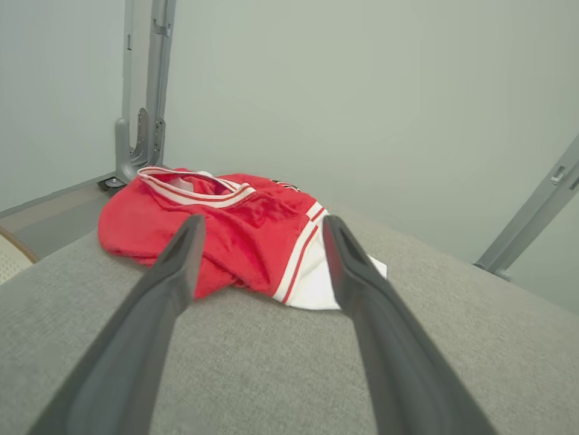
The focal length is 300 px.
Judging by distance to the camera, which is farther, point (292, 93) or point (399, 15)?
point (292, 93)

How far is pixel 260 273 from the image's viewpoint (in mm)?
265

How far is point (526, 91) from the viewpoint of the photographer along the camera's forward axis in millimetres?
543

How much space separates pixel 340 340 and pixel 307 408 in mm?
66

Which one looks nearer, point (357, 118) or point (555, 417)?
point (555, 417)

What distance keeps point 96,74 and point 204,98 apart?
0.797 feet

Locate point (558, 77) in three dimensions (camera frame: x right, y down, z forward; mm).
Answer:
(458, -238, 522)

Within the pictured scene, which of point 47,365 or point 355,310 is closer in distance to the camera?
point 355,310

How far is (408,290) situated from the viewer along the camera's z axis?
1.137 ft

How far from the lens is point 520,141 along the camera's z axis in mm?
578

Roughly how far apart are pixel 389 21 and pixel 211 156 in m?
0.492

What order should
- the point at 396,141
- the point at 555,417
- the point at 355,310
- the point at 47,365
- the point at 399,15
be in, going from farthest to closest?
the point at 396,141 → the point at 399,15 → the point at 555,417 → the point at 47,365 → the point at 355,310

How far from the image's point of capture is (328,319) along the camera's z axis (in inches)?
10.69

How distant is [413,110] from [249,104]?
1.148 feet

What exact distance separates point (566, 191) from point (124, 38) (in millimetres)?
962

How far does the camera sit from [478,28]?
20.48 inches

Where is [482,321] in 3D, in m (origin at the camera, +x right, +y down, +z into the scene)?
(0.210, 0.113, 0.344)

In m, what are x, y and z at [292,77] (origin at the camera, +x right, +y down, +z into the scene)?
(0.008, -0.305, 0.633)

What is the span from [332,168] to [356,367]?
0.508 meters

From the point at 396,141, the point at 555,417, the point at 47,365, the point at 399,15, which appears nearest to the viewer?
the point at 47,365

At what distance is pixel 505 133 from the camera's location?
1.898 ft

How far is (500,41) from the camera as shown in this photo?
521mm

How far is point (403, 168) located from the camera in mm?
651
